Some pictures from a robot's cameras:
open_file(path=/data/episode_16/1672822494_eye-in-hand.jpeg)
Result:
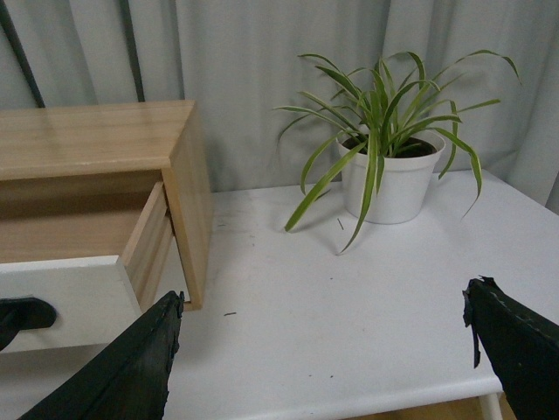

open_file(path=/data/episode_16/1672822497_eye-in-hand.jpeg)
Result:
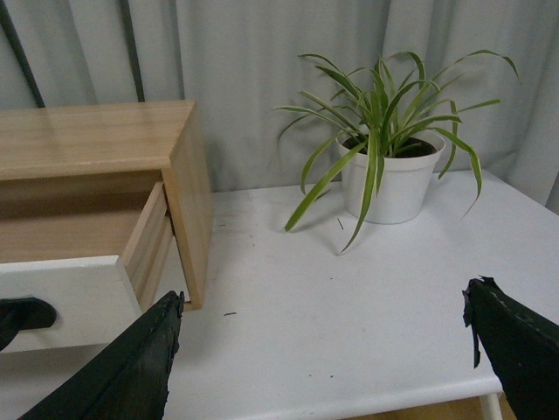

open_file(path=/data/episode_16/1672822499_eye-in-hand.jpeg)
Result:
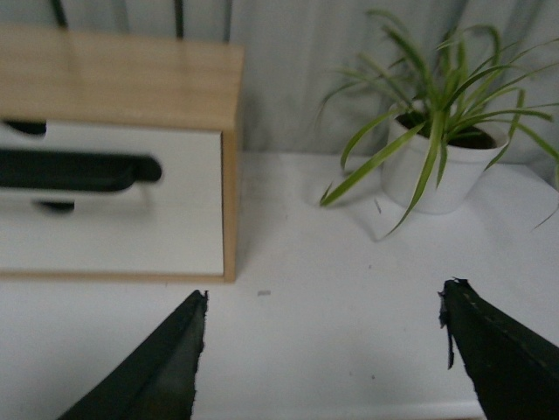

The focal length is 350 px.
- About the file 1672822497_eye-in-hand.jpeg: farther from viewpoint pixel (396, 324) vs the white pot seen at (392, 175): white pot seen at (392, 175)
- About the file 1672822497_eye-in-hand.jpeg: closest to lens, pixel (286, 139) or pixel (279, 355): pixel (279, 355)
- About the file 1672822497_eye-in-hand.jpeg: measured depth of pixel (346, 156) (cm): 53
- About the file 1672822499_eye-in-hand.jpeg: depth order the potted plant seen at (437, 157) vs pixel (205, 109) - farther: potted plant seen at (437, 157)
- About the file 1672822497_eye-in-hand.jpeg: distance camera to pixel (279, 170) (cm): 70
